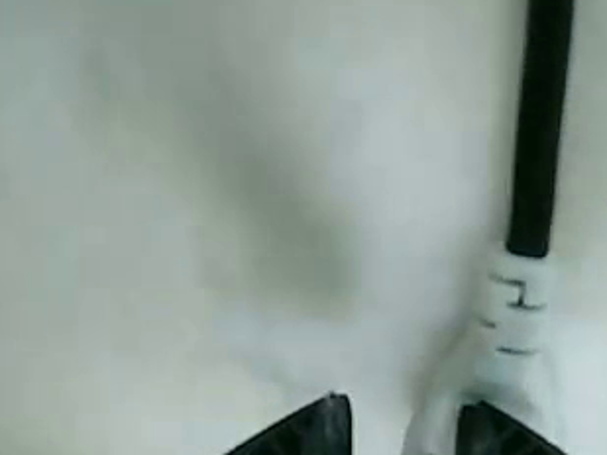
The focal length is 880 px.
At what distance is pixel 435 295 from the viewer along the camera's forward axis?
120 millimetres

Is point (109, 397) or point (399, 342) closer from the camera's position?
point (399, 342)

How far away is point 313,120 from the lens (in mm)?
110

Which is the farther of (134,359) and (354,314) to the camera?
(134,359)

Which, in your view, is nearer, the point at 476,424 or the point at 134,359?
the point at 476,424

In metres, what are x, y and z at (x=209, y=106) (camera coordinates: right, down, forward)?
(-0.011, -0.015, 0.114)

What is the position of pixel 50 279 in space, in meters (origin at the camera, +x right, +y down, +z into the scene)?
(-0.039, 0.008, 0.142)

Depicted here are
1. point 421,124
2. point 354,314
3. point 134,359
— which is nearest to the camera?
point 421,124

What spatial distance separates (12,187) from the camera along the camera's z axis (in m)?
0.133

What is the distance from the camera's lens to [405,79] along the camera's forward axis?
4.06 inches

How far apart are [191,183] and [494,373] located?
4.9 centimetres

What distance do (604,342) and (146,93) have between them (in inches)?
2.66

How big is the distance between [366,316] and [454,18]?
1.82 inches

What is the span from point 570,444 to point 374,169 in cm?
5.3

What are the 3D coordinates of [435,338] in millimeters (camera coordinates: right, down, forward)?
(19, 16, 124)

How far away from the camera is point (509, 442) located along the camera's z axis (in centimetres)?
11.3

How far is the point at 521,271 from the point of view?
11.2cm

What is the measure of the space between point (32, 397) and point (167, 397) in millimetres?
27

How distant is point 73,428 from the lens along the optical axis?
0.536 feet

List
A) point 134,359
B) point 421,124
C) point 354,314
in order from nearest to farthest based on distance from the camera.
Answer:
point 421,124, point 354,314, point 134,359

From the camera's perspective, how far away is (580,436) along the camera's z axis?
126 mm

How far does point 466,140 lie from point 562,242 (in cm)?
1.8

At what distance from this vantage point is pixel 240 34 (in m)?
0.107
